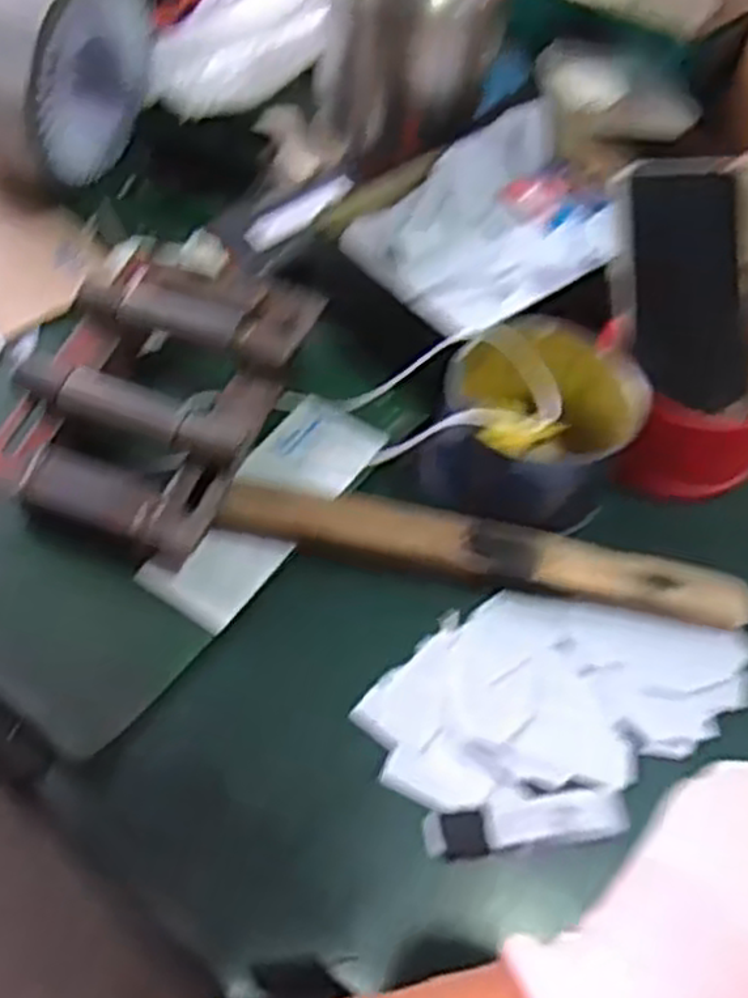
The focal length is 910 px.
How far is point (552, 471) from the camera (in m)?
0.47
